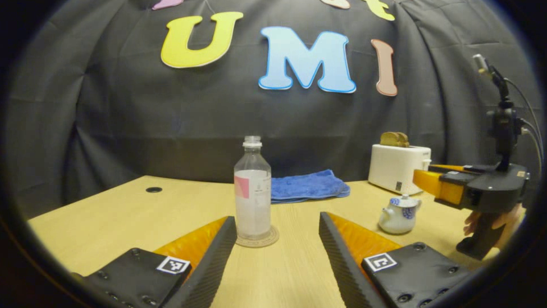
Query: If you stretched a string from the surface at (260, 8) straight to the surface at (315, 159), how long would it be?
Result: 81.4 centimeters
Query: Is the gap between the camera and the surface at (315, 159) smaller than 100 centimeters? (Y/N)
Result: Y
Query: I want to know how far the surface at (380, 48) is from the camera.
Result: 65.7 centimeters
